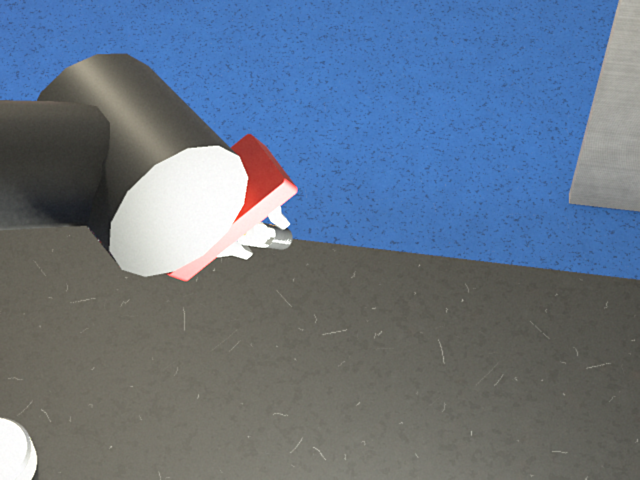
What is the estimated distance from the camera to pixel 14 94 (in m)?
2.569

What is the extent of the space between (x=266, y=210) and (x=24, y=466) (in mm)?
496

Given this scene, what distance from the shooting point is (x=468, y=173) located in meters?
2.399

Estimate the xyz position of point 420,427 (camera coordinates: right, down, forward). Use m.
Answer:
(0.106, 0.197, 1.129)

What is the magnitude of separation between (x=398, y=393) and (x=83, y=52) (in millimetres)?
1776

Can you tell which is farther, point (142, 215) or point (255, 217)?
point (255, 217)

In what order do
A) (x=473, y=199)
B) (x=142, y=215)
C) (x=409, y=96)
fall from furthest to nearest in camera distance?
(x=409, y=96) → (x=473, y=199) → (x=142, y=215)

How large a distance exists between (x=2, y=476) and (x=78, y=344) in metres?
0.191

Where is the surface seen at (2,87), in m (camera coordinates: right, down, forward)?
(-0.765, -0.368, 2.586)

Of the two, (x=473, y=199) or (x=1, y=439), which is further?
(x=473, y=199)

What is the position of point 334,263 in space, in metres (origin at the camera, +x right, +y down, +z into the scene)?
(0.017, 0.028, 1.276)

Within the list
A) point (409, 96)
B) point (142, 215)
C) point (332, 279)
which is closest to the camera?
point (142, 215)

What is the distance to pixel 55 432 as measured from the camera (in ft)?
3.688

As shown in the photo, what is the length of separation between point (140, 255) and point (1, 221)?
0.076m

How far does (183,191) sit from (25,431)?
60.9 cm

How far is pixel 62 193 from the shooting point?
21.43 inches

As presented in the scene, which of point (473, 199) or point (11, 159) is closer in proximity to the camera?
point (11, 159)

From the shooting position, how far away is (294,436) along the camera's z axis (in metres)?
1.121

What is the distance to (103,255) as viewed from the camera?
4.209ft

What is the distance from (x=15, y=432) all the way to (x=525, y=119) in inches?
67.04

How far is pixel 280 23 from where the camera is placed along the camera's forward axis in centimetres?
275.0

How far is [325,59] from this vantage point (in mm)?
2657

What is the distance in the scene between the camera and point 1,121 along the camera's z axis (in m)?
0.527
